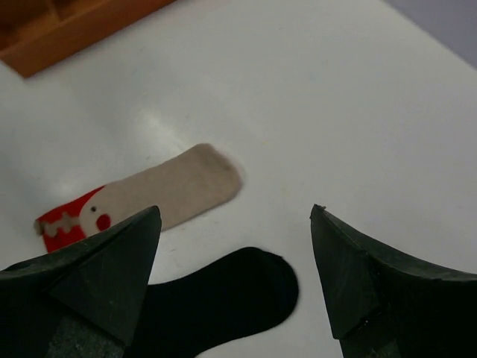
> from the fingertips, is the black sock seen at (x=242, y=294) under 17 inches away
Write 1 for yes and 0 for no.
1
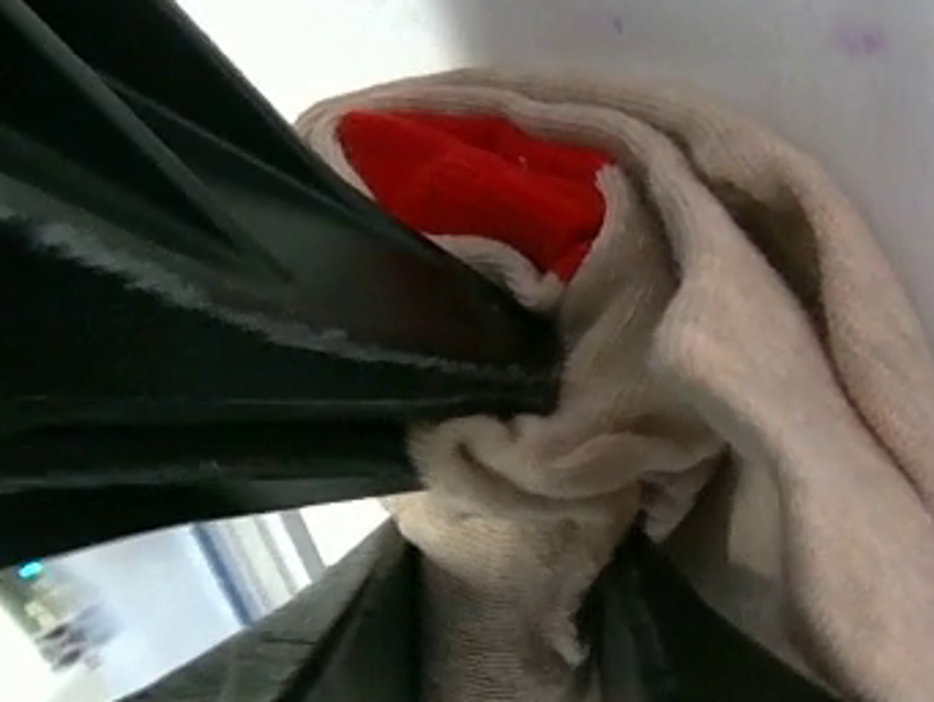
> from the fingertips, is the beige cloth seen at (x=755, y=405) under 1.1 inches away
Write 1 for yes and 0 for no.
0
